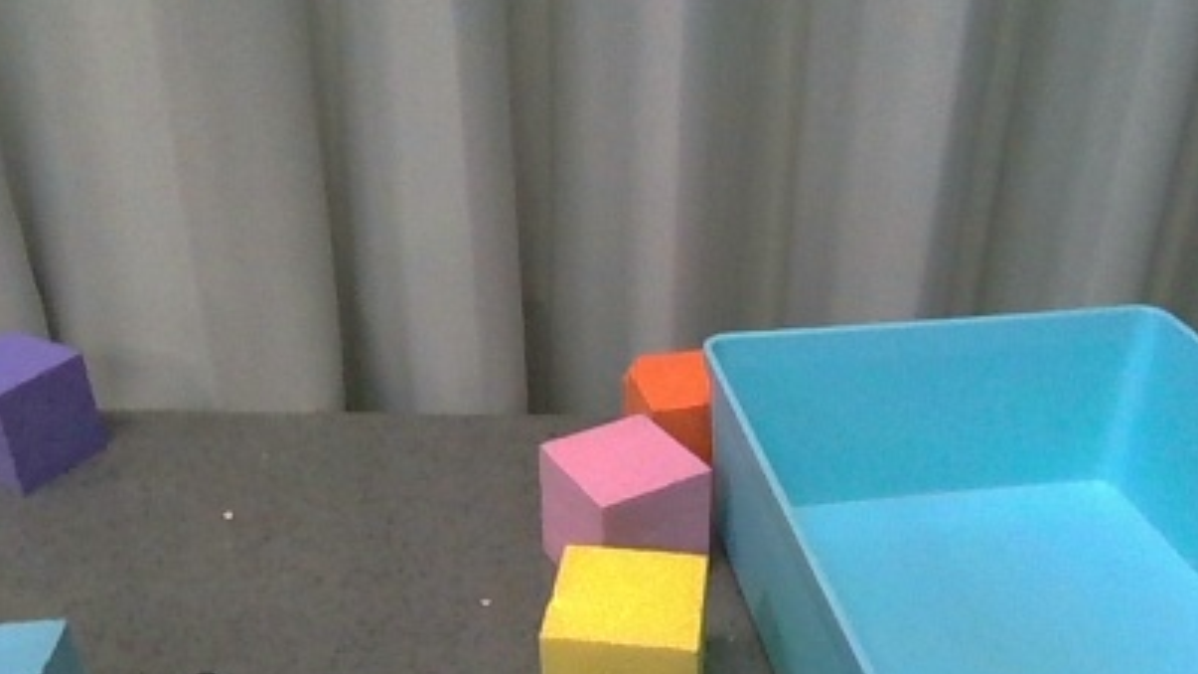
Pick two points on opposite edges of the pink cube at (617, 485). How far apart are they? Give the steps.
Actual span ≈ 7.9 cm
Opposite edges: (540, 489), (710, 482)
Span in the image = sqrt((710 - 540)^2 + (489 - 482)^2) = 170 px
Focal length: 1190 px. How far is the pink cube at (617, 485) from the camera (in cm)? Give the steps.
Depth = focal length * actual span / span in the image = 1190 * 7.9 / 170 = 55.3 cm
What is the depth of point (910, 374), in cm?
59.2
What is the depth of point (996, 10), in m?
0.619
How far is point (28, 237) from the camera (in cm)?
68.4
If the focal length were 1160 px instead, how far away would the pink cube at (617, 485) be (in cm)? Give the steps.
Depth = focal length * actual span / span in the image = 1160 * 7.9 / 170 = 53.9 cm
